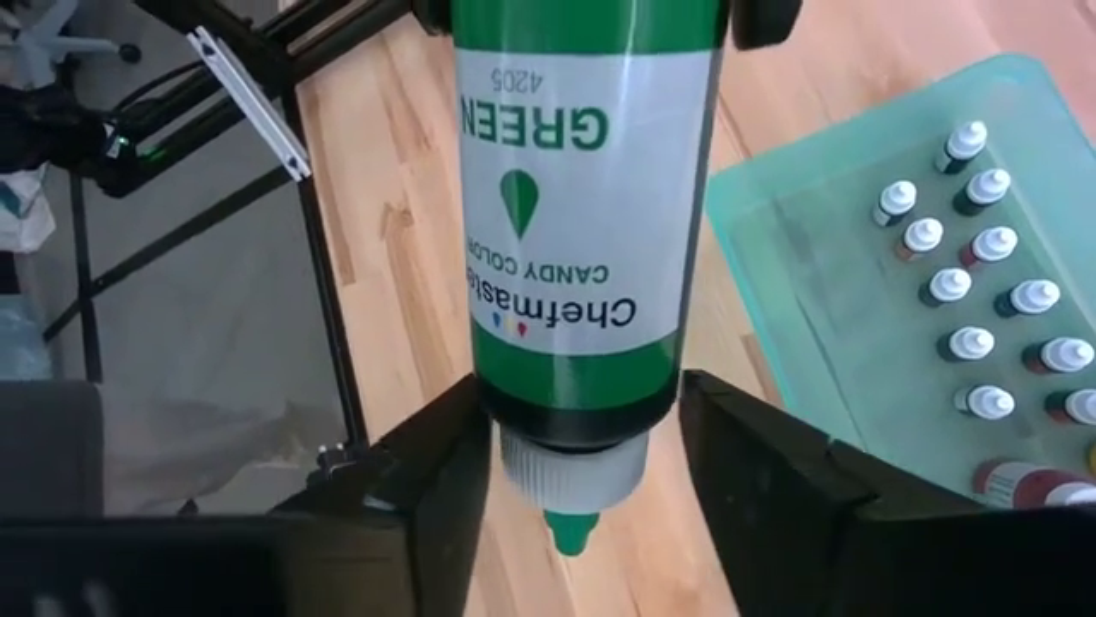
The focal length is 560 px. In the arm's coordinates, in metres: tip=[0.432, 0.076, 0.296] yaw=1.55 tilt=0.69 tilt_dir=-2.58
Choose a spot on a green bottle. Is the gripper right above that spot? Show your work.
Green bottle: at (581, 204)
Where the gripper would land: (599, 400)
Gap right in the picture ≈ 0.015 m (measured in the arm's xy plane; from this camera angle, the point appears left of the landing spot)
Gap up in the picture ≈ 0.020 m
Picture right, in the arm's axes = (cos(yaw), sin(yaw)) = (cos(1.55), sin(1.55)) = (0.021, 1.000)
Picture up, in the arm's axes = (-sin(yaw), cos(yaw)) = (-1.000, 0.021)
Move = gap right × picture right + gap up × picture up = 0.015 × (0.021, 1.000) + 0.020 × (-1.000, 0.021) = (-0.020, 0.015) m
Target = tip + move = (0.432, 0.076) + (-0.020, 0.015) = (0.412, 0.091) m
Distance to move = √((-0.020)² + 0.015²) = 0.025 m
Lined up (within 0.02 m)? 0.025 ≥ 0.02, so no
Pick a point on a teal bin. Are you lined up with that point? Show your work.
Teal bin: at (780, 216)
Where the gripper would land: (599, 400)
Gap right in the picture ≈ 0.031 m
Gap up in the picture ≈ 0.137 m
Picture right, in the arm's axes = (cos(yaw), sin(yaw)) = (cos(1.55), sin(1.55)) = (0.021, 1.000)
Picture up, in the arm's axes = (-sin(yaw), cos(yaw)) = (-1.000, 0.021)
Move = gap right × picture right + gap up × picture up = 0.031 × (0.021, 1.000) + 0.137 × (-1.000, 0.021) = (-0.136, 0.034) m
Target = tip + move = (0.432, 0.076) + (-0.136, 0.034) = (0.296, 0.110) m
Distance to move = √((-0.136)² + 0.034²) = 0.140 m
Lined up (within 0.02 m)? 0.140 ≥ 0.02, so no
